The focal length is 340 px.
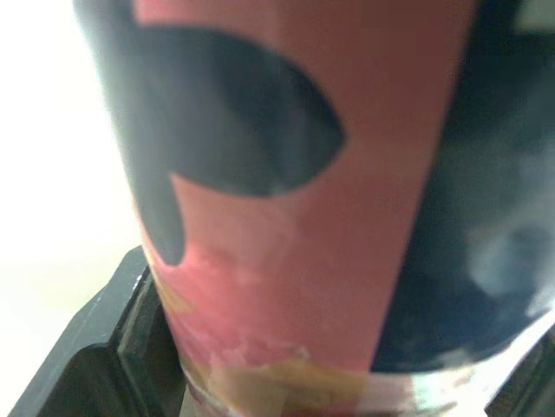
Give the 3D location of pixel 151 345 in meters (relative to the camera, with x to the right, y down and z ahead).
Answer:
(-0.022, 0.024, 0.059)

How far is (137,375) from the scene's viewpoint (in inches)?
2.28

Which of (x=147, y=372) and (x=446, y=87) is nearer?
(x=446, y=87)

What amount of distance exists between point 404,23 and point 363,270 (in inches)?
1.19

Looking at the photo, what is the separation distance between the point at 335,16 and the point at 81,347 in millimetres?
60

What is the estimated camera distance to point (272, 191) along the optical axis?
4.3cm

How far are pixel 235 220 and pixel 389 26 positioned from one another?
0.03m

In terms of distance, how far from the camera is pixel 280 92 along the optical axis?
3.7 centimetres

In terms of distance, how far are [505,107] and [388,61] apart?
0.01 metres

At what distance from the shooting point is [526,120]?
3.7cm

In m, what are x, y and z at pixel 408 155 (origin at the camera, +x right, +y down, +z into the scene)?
(0.015, -0.006, 0.039)

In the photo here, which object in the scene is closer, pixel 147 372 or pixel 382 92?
pixel 382 92

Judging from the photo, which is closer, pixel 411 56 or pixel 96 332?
pixel 411 56

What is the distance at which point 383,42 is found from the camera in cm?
3.4

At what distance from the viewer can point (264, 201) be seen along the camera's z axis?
0.146 ft

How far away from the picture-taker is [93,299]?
0.202 ft

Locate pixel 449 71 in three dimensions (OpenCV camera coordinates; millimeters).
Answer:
(18, -14, 35)

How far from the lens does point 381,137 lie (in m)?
0.04

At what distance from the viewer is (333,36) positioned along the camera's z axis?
3.4cm
